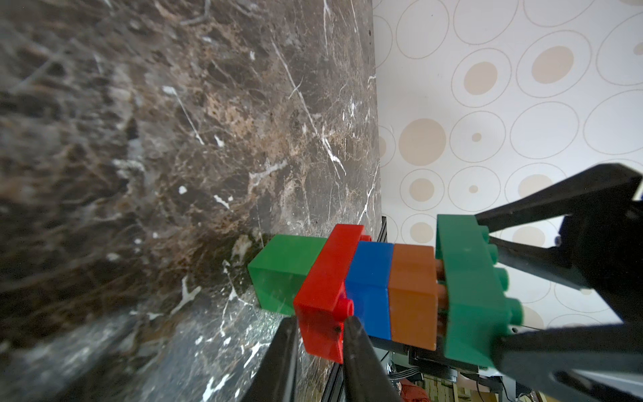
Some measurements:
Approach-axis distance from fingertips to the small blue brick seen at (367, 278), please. 1.5 centimeters
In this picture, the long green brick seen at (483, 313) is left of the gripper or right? right
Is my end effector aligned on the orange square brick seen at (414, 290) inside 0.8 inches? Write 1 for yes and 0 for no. 0
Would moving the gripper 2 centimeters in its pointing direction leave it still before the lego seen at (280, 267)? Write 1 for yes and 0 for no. 1
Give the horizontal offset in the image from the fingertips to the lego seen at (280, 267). 2.1 centimeters to the left
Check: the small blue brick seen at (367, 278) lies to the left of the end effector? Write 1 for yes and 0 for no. 0
